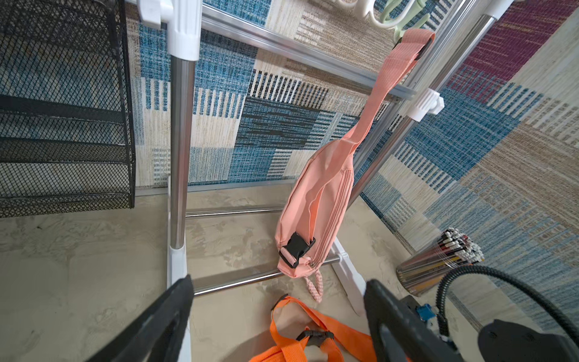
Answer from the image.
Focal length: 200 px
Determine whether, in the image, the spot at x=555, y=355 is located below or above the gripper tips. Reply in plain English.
The spot at x=555, y=355 appears below the gripper tips in the image.

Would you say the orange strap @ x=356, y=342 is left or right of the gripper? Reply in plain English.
With respect to the fingers, the orange strap @ x=356, y=342 is located on the right.

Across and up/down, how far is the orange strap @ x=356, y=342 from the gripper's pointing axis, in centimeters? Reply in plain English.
The alignment correction needed for the orange strap @ x=356, y=342 in the gripper frame is 15.6 centimeters right and 37.8 centimeters down.

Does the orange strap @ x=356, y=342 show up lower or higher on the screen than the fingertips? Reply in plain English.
In the photo, the orange strap @ x=356, y=342 appears lower than the fingertips.

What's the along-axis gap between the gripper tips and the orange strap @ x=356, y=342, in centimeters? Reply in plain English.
The approach-axis offset between the TCP and the orange strap @ x=356, y=342 is 16.0 centimeters.

